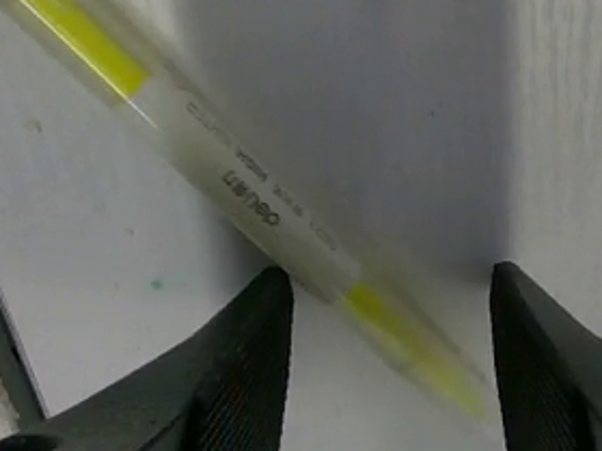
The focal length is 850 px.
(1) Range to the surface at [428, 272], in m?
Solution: It's about 0.147 meters away.
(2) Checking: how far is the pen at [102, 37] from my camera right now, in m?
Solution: Maybe 0.123 meters.
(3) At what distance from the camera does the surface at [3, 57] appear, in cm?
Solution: About 12.6 centimeters from the camera.
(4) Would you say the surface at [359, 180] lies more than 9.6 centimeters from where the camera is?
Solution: yes
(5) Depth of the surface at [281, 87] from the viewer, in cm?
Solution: Maybe 12.7 centimeters.
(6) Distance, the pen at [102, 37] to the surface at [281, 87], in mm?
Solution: Around 26 millimeters.
